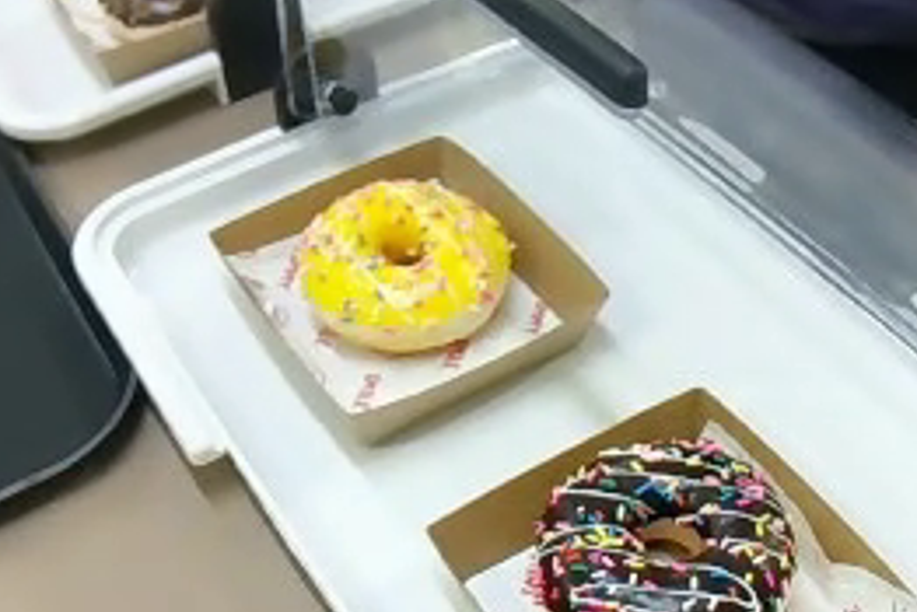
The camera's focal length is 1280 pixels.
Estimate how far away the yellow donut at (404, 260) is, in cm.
55.7
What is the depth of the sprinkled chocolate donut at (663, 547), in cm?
45.2
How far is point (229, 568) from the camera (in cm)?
50.5
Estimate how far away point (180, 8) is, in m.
0.73
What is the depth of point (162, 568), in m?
0.51
